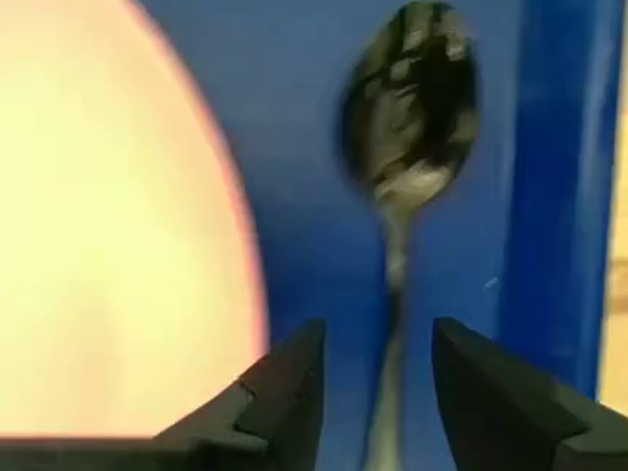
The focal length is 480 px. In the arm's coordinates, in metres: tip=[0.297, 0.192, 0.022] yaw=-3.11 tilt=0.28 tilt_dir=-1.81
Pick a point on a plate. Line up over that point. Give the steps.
Plate: pixel (44, 210)
Going straight down, the gripper lands at: (367, 309)
Gap right in the image ≈ -0.087 m
Gap up in the image ≈ 0.028 m
Image right, in the arm's axes = (cos(yaw), sin(yaw)) = (cos(-3.11), sin(-3.11)) = (-1.000, -0.032)
Image up, in the arm's axes = (-sin(yaw), cos(yaw)) = (0.032, -1.000)
Move = gap right * image right + gap up * image up = -0.087 * (-1.000, -0.032) + 0.028 * (0.032, -1.000) = (0.088, -0.025) m
Goal = tip + move = (0.297, 0.192) + (0.088, -0.025) = (0.385, 0.167) m
Distance to move = sqrt(0.088^2 + (-0.025)^2) = 0.091 m
Already lined up (within 0.02 m)? 0.091 >= 0.02, so no
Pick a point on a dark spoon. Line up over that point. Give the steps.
Dark spoon: pixel (411, 109)
Going straight down, the gripper lands at: (367, 309)
Gap right in the image ≈ 0.009 m
Gap up in the image ≈ 0.055 m
Image right, in the arm's axes = (cos(yaw), sin(yaw)) = (cos(-3.11), sin(-3.11)) = (-1.000, -0.032)
Image up, in the arm's axes = (-sin(yaw), cos(yaw)) = (0.032, -1.000)
Move = gap right * image right + gap up * image up = 0.009 * (-1.000, -0.032) + 0.055 * (0.032, -1.000) = (-0.007, -0.055) m
Goal = tip + move = (0.297, 0.192) + (-0.007, -0.055) = (0.290, 0.137) m
Distance to move = sqrt((-0.007)^2 + (-0.055)^2) = 0.055 m
Already lined up (within 0.02 m)? 0.055 >= 0.02, so no
